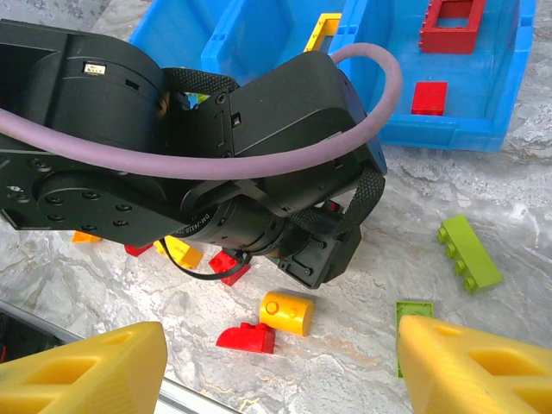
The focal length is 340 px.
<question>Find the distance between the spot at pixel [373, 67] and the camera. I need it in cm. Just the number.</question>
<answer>40.4</answer>
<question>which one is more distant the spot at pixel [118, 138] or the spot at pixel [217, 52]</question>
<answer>spot at pixel [217, 52]</answer>
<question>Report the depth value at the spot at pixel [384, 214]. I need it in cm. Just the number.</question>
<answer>35.1</answer>
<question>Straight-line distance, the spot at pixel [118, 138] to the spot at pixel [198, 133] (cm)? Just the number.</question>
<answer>4.9</answer>
